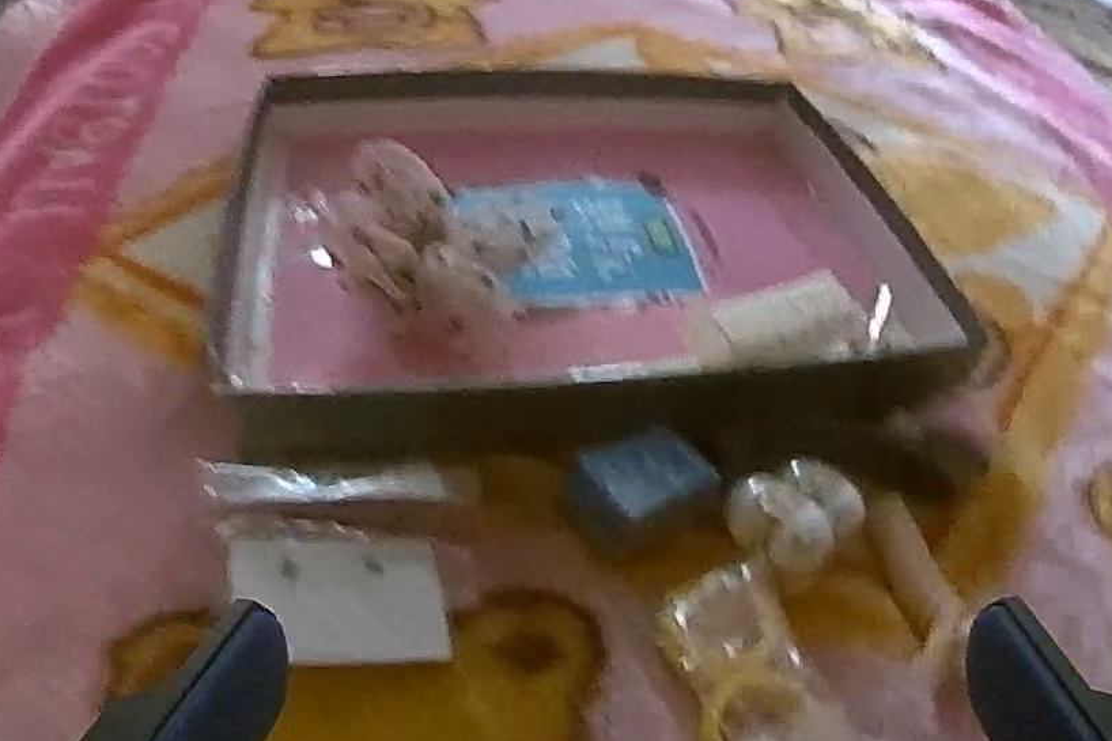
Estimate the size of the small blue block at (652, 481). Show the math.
Physical size ~ 4.8 cm
Opposite edges: (574, 521), (704, 456)
Apparent size = sqrt((704 - 574)**2 + (521 - 456)**2) = 145 px
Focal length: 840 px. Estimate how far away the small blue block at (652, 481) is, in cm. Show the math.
Distance from the camera = focal length * physical size / apparent size = 840 * 4.8 / 145 = 27.8 cm
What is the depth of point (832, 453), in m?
0.30
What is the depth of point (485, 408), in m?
0.28
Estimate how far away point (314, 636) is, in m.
0.22
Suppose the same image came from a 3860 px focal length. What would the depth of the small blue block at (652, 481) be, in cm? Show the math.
Distance from the camera = focal length * physical size / apparent size = 3860 * 4.8 / 145 = 127.8 cm
